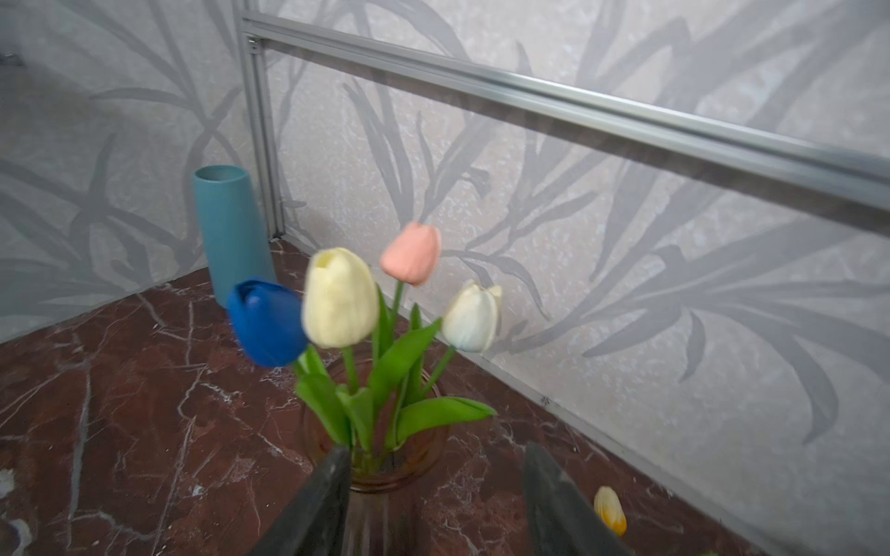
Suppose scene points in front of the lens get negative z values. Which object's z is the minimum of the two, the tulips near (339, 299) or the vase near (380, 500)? the vase
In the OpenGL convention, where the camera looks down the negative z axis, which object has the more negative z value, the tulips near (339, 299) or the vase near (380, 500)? the vase
